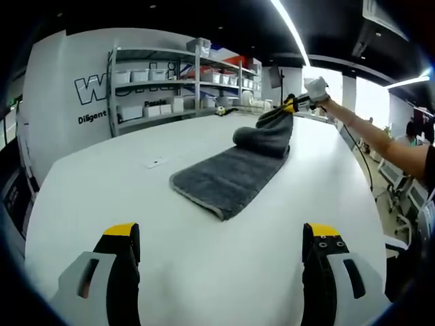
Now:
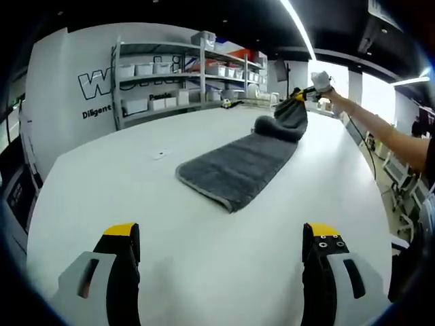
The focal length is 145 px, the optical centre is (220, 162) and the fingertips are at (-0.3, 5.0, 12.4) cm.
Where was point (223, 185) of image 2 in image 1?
[215, 194]
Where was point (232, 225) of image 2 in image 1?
[226, 232]
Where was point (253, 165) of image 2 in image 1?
[244, 174]
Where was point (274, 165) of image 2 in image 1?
[265, 173]
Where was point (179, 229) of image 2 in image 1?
[173, 236]
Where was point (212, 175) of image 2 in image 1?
[204, 184]
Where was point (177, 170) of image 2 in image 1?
[170, 179]
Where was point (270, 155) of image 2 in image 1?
[262, 164]
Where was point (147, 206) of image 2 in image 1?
[142, 213]
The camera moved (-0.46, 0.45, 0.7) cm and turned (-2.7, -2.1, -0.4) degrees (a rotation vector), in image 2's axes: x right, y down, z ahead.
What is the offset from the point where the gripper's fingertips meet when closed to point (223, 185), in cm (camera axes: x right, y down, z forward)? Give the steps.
In image 1: (215, 194)
Lens distortion: small
With the camera's turn undone = (215, 194) rotated by (2.7, 2.1, 0.4) degrees = (220, 187)
Parallax in x = 220 - 223 = -3 px, too small to triangulate
Depth by eye ~ 24.8 cm
Right of the camera = (x - centre x) * depth / focal length = (223 - 220) * 24.8 / 145 = 0.5 cm
Down from the camera = (y - centre y) * depth / focal length = (185 - 162) * 24.8 / 145 = 3.9 cm
From the fingertips = (right, down, depth) - fingertips = (0.5, 3.9, 24.8) - (-0.3, 5.0, 12.4) = (0.8, -1.1, 12.4) cm
If I closed now, would that point be between the fingertips? no
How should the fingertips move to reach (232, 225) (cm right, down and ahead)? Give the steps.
In image 1: (226, 232)
Lens distortion: small
With the camera's turn undone = (226, 232) rotated by (2.7, 2.1, 0.4) degrees = (231, 224)
Parallax in x = 231 - 232 = -1 px, too small to triangulate
Depth by eye ~ 17.8 cm
Right of the camera ~ 1.6 cm
Down from the camera ~ 8.3 cm
From the fingertips = (right, down, depth) - fingertips = (1.6, 8.3, 17.8) - (-0.3, 5.0, 12.4) = (1.9, 3.3, 5.4) cm
If I closed now, would that point be between the fingertips? no
